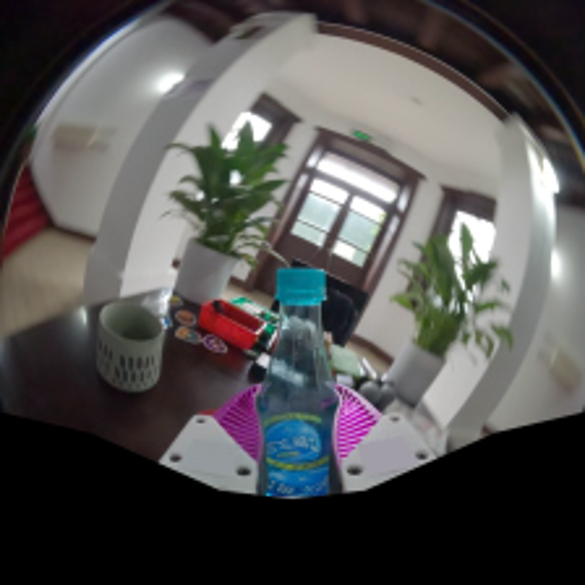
1. Find the distance between pixel x=377, y=270 and the camera.
324.1 centimeters.
2. At what distance from the camera does pixel x=379, y=343 appear?
336.9 centimeters.
3. How much extra distance from the camera does pixel x=450, y=387 have compared with pixel x=199, y=246?
48.8 centimeters.
4. please estimate depth for the cup at pixel x=131, y=351
20.2 centimeters.
5. Pixel x=137, y=160 is how far from the camera?
92.2 centimeters.
6. Tell which is farther away: pixel x=487, y=262 or pixel x=116, y=238.
Pixel x=116, y=238.
7. distance from pixel x=450, y=387 to pixel x=377, y=270?
239.3 centimeters.
